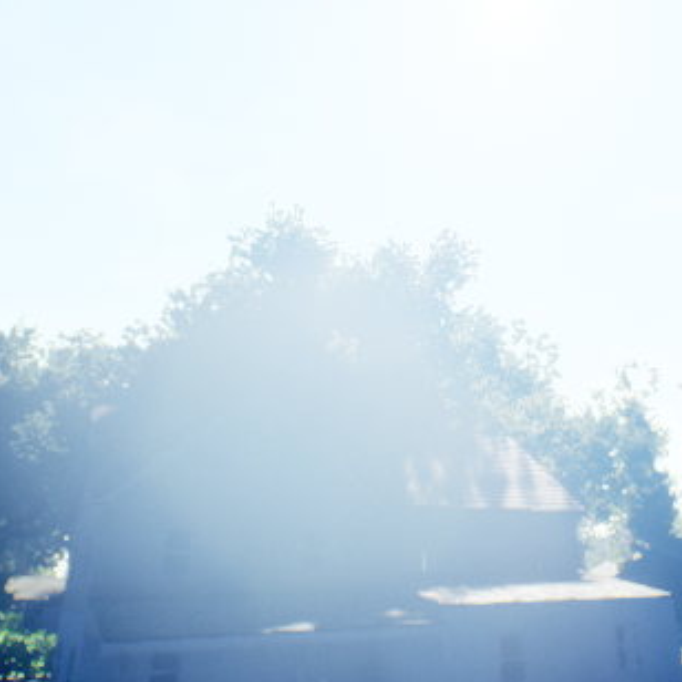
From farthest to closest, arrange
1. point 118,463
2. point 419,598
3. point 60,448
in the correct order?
point 60,448 → point 118,463 → point 419,598

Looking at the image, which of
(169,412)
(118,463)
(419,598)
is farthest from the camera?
(169,412)

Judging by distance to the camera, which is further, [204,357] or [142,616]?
[204,357]

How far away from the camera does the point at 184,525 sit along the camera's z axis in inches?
1047

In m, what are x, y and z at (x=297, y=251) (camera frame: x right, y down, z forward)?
(-2.70, -6.02, 47.13)

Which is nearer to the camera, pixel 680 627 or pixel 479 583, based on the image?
pixel 479 583

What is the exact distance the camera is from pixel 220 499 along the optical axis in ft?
89.5

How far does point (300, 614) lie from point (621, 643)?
11996 mm

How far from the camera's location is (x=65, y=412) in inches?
1913

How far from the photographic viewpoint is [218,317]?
5074cm

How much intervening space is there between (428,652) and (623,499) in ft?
68.7

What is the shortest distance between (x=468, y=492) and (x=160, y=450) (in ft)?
43.0

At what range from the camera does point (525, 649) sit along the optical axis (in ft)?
81.1

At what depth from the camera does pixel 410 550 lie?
2958 centimetres

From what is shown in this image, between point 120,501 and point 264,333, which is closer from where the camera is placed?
point 120,501

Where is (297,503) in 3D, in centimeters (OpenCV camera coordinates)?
(-148, 605, 2834)

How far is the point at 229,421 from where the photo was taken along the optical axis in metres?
28.2

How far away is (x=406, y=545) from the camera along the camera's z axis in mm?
29555

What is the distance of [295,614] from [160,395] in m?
21.3

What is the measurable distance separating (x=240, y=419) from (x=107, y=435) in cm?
530

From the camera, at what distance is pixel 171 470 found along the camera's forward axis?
2691 centimetres

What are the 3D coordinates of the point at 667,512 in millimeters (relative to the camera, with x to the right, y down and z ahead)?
(31715, 16406, 68749)

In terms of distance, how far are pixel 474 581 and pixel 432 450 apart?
313 inches
